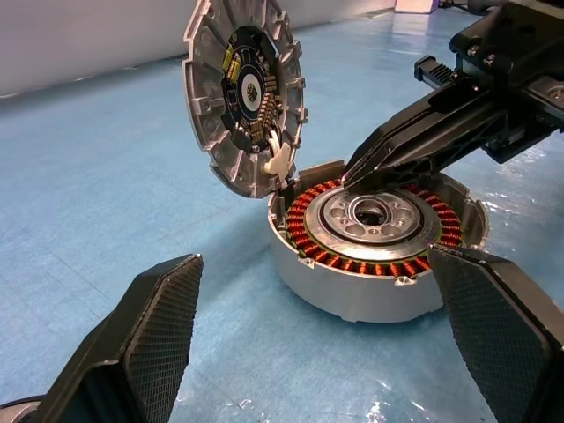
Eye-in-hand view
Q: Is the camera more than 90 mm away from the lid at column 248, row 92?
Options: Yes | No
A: Yes
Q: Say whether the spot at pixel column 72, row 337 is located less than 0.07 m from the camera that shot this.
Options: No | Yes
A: No
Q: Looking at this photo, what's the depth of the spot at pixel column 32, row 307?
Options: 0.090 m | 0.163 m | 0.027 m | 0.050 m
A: 0.163 m
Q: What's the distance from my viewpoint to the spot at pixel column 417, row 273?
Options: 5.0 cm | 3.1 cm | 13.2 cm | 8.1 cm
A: 13.2 cm
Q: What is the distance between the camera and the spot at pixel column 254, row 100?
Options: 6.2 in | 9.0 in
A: 6.2 in
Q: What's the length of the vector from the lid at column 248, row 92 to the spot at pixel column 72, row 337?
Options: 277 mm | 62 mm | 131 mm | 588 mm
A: 131 mm
